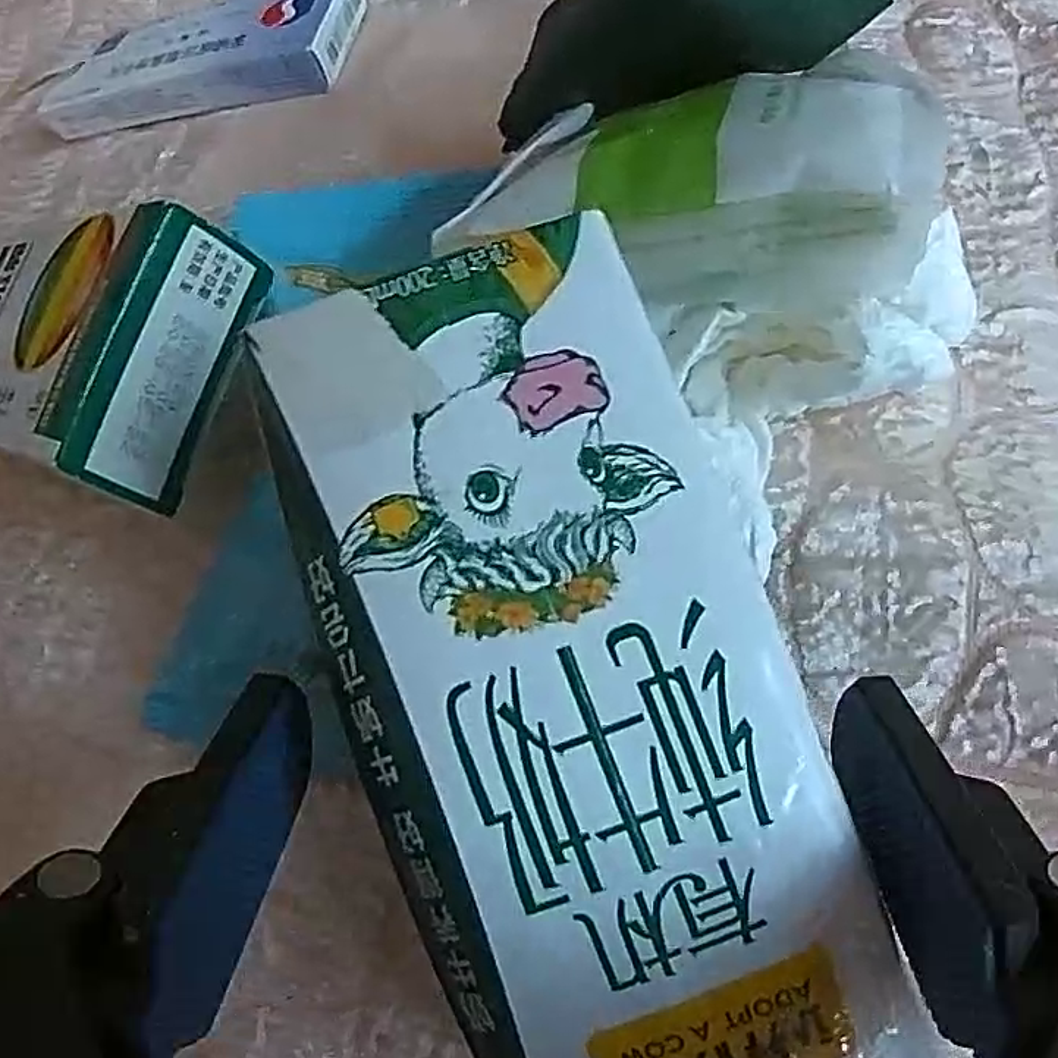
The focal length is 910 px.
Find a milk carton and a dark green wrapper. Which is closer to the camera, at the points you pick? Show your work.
Milk carton: at (580, 697), depth ≈ 9.0 cm
Dark green wrapper: at (697, 8), depth ≈ 12.8 cm
Depths: 9.0 < 12.8
Closer to the camera: milk carton
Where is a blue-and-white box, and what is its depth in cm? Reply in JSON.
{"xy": [213, 52], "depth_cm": 24.6}
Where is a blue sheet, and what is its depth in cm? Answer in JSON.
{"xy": [330, 242], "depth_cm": 17.5}
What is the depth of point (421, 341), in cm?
10.3
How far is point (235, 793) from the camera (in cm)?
8.9
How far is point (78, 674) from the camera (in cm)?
16.7
